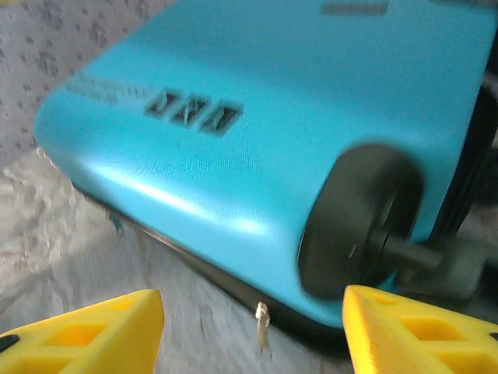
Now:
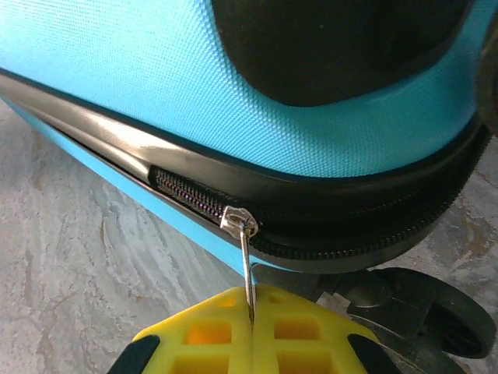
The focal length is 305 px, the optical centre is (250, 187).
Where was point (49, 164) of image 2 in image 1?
[154, 267]
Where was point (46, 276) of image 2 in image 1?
[168, 362]
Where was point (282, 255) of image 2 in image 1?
moved
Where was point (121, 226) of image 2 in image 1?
[215, 323]
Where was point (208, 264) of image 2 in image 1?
[281, 357]
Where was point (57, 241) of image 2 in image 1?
[171, 334]
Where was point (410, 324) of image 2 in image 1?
out of view
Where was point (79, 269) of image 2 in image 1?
[190, 357]
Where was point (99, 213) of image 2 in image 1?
[197, 311]
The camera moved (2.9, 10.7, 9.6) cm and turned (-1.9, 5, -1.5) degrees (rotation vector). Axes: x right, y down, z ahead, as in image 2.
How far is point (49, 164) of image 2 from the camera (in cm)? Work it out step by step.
Same point in image 1: (154, 267)
Lens distortion: small
Corrected for the turn = (154, 267) rotated by (1.9, -5, 1.5) degrees = (123, 256)
Parallax in y = 256 - 164 = 92 px
Pixels from centre = 256 - 187 = 69 px
Depth = (focal length · move down - pixels from centre · move ahead) / parallax = (305 · 10.7 - 69 · 9.6) / 92 = (3263.5 - 662.4) / 92 = 2601.1 / 92 = 28.3 cm
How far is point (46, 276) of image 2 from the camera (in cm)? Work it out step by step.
Same point in image 1: (168, 362)
Lens distortion: small
Corrected for the turn = (168, 362) rotated by (1.9, -5, 1.5) degrees = (136, 351)
Parallax in x = 136 - 46 = 90 px
Pixels from centre = 136 - 250 = -114 px
Depth = (focal length · move right - pixels from centre · move ahead) / parallax = (305 · 2.9 - (-114) · 9.6) / 90 = (884.5 - (-1094.4)) / 90 = 1978.9 / 90 = 22.0 cm
